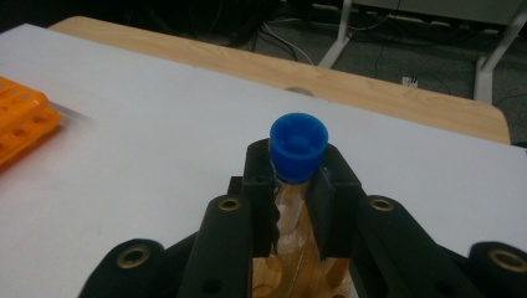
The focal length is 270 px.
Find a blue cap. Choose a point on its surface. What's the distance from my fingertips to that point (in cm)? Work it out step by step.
Where the fingertips would meet: pixel (284, 169), depth ≈ 11.2 cm
Blue cap: pixel (298, 132), depth ≈ 8.7 cm
Ahead = object depth - fingertip depth = 8.7 - 11.2 = -2.5 cm
Right of the fingertips ≈ 0.3 cm
Down from the fingertips ≈ -1.4 cm
Distance = √(ahead² + right² + down²) = √((-2.5)² + 0.3² + (-1.4)²) = 2.9 cm
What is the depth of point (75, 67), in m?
0.40
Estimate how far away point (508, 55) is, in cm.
144.9
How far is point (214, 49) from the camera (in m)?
0.46
